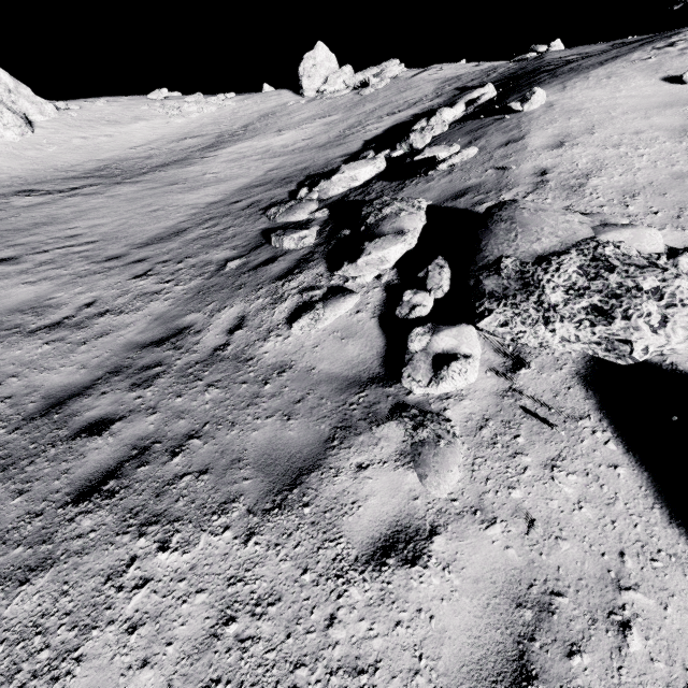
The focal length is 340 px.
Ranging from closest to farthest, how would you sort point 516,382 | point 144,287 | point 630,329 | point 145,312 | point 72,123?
point 630,329
point 516,382
point 145,312
point 144,287
point 72,123

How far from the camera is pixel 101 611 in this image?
2.77 meters

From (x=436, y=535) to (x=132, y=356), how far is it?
5.43 m

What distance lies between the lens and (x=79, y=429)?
14.9 feet

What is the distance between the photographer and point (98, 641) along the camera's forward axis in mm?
2633

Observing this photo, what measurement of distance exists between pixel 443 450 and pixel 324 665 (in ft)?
6.13

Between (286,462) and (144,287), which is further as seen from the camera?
(144,287)

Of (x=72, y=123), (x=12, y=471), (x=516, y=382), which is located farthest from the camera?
(x=72, y=123)

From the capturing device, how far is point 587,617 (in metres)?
2.33

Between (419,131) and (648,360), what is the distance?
847 cm

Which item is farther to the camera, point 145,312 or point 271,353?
point 145,312

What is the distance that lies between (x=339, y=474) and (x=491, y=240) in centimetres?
340

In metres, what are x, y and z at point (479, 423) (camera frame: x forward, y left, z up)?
(3.54, -1.40, -0.81)

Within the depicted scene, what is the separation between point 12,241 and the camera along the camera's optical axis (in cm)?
1156

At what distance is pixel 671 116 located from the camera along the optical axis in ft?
23.2

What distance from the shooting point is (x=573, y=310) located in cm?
344

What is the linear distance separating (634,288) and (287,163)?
14.6 metres

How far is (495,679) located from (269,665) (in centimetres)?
151

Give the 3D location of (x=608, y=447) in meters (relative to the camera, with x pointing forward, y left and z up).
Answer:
(3.12, -2.40, -0.94)

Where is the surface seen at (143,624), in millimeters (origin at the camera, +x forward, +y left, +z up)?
(2676, 1559, -2178)

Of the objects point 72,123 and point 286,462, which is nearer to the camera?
point 286,462

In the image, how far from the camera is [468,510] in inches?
117

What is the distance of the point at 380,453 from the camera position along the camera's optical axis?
3445 mm
